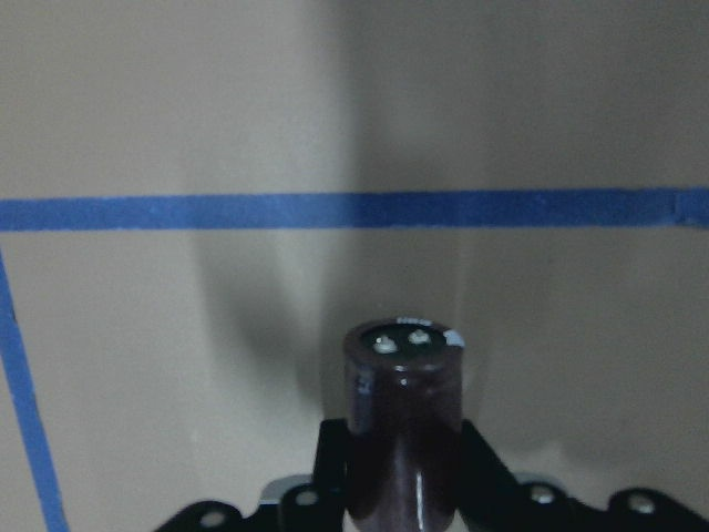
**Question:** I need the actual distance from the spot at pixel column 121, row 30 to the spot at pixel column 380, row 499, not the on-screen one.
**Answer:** In the real scene, the spot at pixel column 121, row 30 and the spot at pixel column 380, row 499 are separated by 147 millimeters, point to point.

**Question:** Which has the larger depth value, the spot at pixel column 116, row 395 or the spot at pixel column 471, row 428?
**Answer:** Given the spot at pixel column 116, row 395 and the spot at pixel column 471, row 428, the farther one from the lens is the spot at pixel column 116, row 395.

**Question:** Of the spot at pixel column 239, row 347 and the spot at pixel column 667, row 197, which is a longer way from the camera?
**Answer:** Of the spot at pixel column 239, row 347 and the spot at pixel column 667, row 197, the more distant from the viewpoint is the spot at pixel column 239, row 347.

